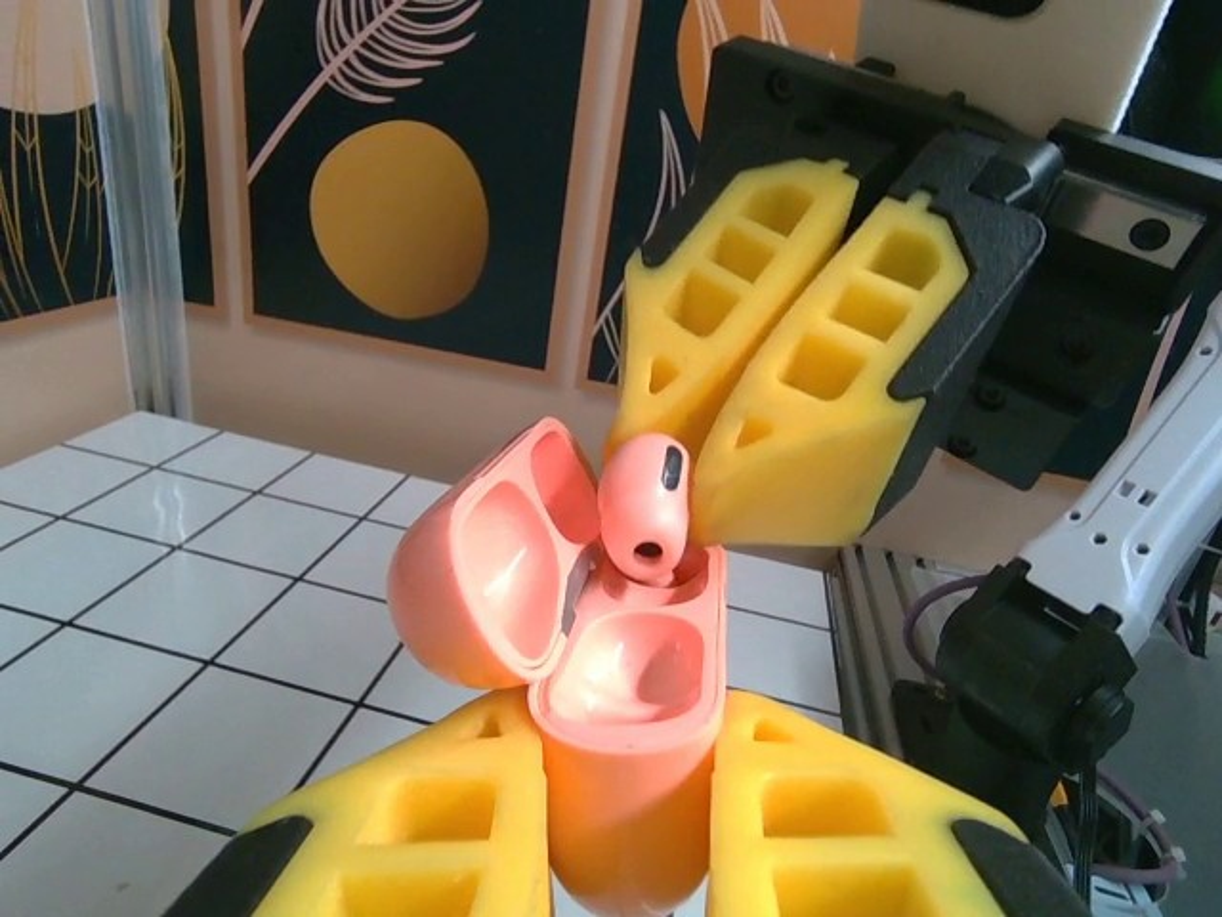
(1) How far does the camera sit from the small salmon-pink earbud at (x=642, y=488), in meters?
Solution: Roughly 0.103 meters.
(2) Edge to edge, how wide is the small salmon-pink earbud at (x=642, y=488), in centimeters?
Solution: Around 1.3 centimeters across.
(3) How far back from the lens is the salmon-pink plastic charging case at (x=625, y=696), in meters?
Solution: Close to 0.089 meters.
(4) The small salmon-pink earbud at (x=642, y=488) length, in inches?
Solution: Best guess, 0.8 inches.
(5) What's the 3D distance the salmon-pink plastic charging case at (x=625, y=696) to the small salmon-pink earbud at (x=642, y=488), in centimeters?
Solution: Around 2.8 centimeters.
